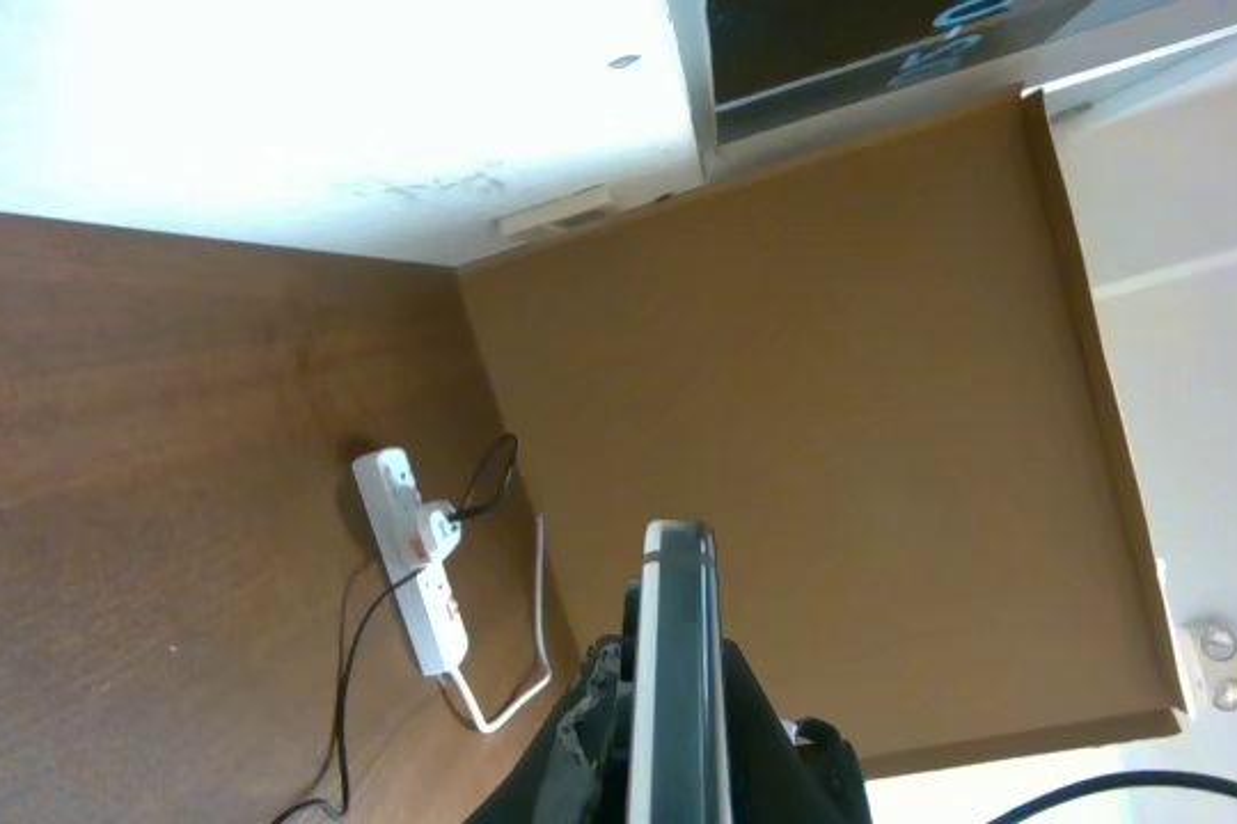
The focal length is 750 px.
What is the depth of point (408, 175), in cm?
49.0
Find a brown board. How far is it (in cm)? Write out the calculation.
Pixel: (798, 365)
Edges: (747, 178), (903, 770)
Apparent size = √((903 − 747)² + (770 − 178)²) = 612 px
Physical size ≈ 82.7 cm
Distance = focal length × physical size / apparent size = 750 × 82.7 / 612 = 101.3 cm
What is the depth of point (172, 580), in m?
0.426
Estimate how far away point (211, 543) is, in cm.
46.3
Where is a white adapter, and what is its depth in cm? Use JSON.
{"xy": [415, 527], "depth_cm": 63.3}
